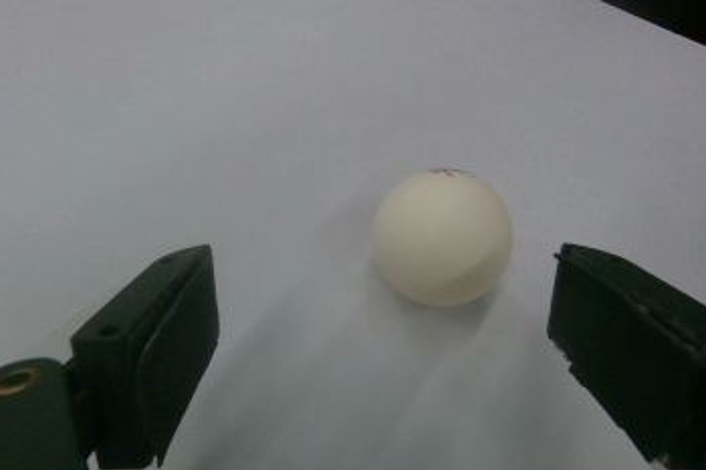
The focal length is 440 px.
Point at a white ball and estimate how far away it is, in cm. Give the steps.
Pixel: (440, 218)
Edges: (374, 238), (511, 238)
Span in the image = 511 - 374 = 137 px
Actual span ≈ 3.7 cm
Distance = focal length · actual span / span in the image = 440 · 3.7 / 137 = 11.9 cm
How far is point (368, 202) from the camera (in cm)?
16.1
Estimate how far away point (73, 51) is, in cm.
18.8
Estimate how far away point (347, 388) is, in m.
0.121
